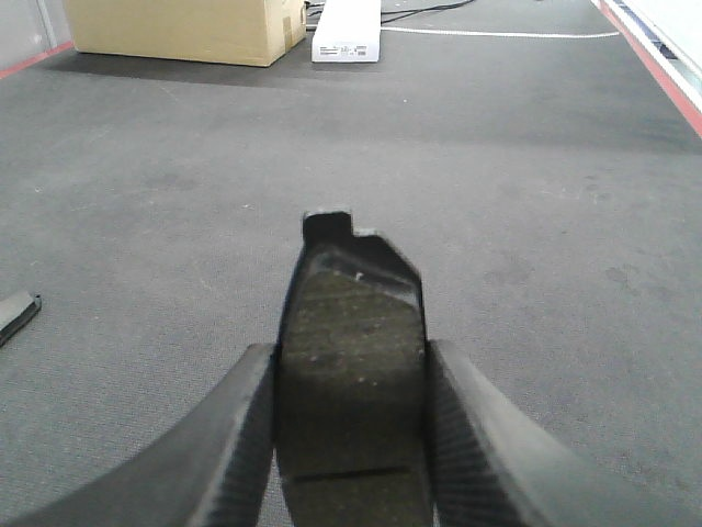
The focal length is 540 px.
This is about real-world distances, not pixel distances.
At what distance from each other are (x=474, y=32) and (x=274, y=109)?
25.96 inches

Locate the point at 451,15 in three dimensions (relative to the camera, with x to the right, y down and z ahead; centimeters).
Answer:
(27.7, -62.3, 147.5)

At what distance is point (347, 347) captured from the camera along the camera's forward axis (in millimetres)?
113

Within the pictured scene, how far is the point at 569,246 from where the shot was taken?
0.591 metres

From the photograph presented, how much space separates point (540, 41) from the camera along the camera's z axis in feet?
4.145

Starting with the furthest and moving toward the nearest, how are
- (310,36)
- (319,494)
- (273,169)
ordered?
(310,36), (273,169), (319,494)

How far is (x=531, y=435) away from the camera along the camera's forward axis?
0.274ft

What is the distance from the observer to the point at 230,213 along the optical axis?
2.153ft

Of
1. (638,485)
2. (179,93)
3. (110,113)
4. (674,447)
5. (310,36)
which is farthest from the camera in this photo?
(310,36)

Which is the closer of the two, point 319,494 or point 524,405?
point 319,494

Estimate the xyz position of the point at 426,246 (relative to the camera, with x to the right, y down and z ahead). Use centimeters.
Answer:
(8.4, 0.1, 59.4)

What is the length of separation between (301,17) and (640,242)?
0.954 metres

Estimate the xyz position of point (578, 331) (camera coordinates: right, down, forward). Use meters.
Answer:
(0.204, 0.076, 0.484)

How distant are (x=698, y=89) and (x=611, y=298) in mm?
693

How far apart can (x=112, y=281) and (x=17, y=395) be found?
0.145 m

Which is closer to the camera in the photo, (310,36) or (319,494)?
(319,494)

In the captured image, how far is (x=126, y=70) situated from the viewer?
1115 mm

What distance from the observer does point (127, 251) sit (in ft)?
1.947

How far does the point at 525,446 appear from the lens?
0.080 meters

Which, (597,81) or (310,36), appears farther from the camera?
(310,36)

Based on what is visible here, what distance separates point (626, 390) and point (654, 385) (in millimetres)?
23

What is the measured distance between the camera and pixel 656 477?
370 mm

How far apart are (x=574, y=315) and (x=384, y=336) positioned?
1.435 feet
